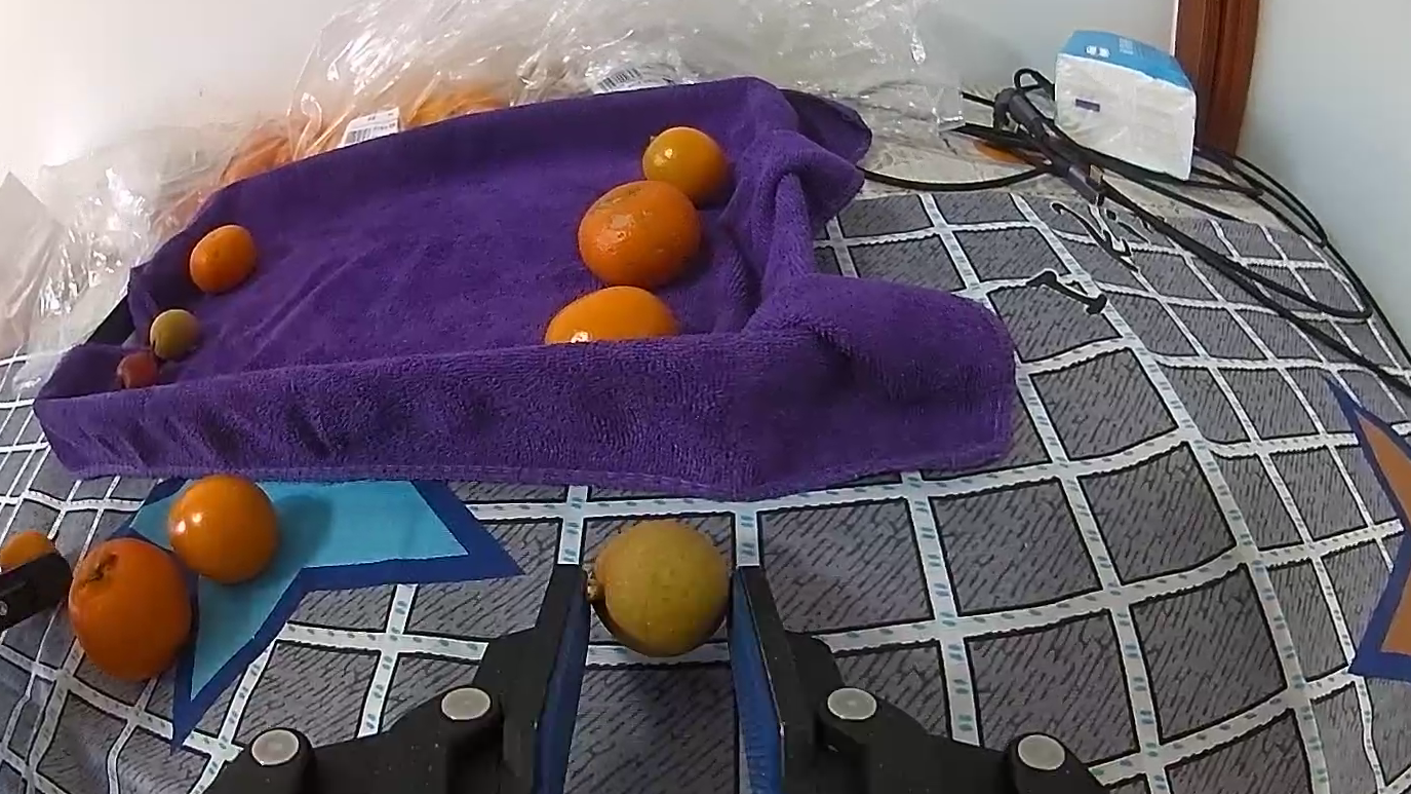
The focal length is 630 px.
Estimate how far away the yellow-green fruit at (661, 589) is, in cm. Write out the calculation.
True span: about 2.5 cm
Edge pixels: (661, 520), (661, 655)
Apparent span = 655 - 520 = 135 px
Distance = focal length * true span / apparent span = 630 * 2.5 / 135 = 11.7 cm
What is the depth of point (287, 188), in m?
0.31
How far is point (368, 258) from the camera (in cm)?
26.4
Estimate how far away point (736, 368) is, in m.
0.14
